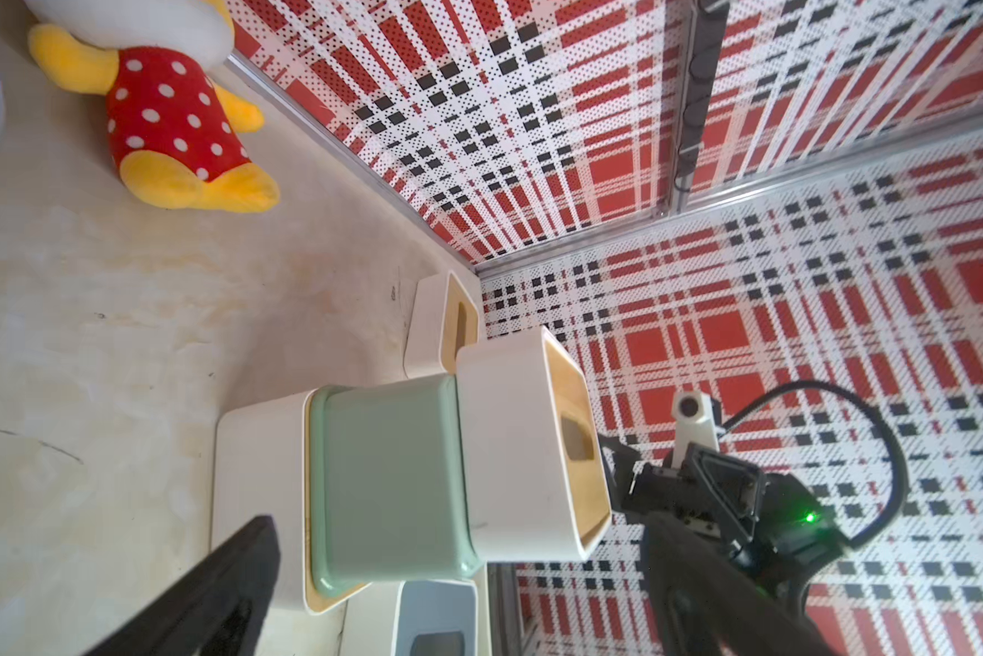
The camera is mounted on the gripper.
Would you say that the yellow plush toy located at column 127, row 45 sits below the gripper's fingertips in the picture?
No
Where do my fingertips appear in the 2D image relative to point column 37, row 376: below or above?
Below
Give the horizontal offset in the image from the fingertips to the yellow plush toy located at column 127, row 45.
214 mm left
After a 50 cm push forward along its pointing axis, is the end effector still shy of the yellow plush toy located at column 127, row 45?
No
